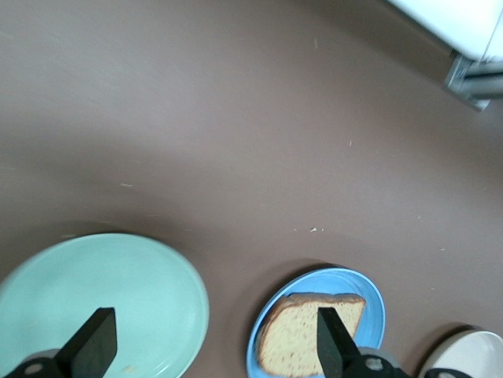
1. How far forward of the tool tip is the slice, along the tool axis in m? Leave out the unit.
0.223
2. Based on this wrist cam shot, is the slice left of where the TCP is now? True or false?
false
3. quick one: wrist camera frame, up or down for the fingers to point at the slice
down
